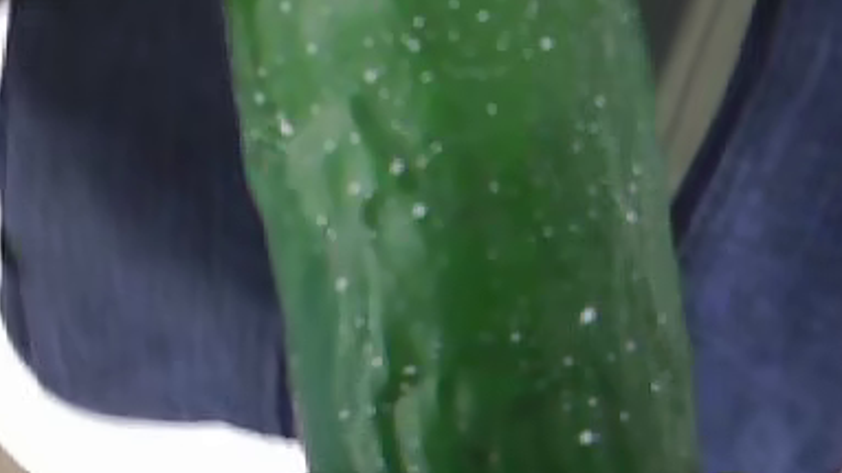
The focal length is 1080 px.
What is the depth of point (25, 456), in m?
0.497
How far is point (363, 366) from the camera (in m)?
0.100
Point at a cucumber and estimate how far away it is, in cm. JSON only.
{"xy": [442, 78], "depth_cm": 9.7}
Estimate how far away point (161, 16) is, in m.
0.176
